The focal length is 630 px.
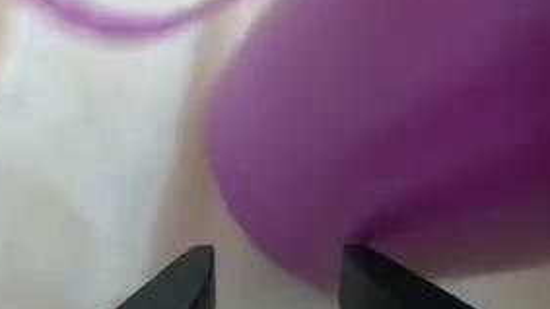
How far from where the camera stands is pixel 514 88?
7.6 cm

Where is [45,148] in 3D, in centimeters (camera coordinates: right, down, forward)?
(-5.1, -0.1, 13.7)

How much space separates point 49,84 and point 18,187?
2.5cm

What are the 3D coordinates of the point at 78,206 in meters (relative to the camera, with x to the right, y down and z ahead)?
(-0.044, 0.012, 0.136)

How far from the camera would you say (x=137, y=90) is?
0.15m

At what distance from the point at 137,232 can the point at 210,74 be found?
4.4 centimetres

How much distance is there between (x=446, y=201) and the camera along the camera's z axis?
95mm

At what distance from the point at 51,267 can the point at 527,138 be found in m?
0.10

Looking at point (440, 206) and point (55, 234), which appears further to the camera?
point (55, 234)

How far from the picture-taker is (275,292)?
5.85 inches

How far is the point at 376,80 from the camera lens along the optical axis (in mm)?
88

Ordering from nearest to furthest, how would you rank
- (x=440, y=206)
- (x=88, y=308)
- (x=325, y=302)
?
1. (x=440, y=206)
2. (x=88, y=308)
3. (x=325, y=302)

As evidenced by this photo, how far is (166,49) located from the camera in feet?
0.51

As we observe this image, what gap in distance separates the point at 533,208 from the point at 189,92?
89mm

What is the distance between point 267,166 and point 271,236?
23mm

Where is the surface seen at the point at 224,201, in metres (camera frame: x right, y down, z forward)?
(-0.012, 0.011, 0.148)

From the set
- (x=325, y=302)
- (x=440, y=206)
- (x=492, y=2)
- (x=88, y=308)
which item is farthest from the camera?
(x=325, y=302)

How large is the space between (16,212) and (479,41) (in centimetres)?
10.0

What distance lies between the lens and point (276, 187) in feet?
0.39

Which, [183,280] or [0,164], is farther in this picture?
[0,164]

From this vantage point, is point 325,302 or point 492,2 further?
point 325,302

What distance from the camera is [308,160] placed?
0.11m

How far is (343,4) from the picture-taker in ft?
0.29
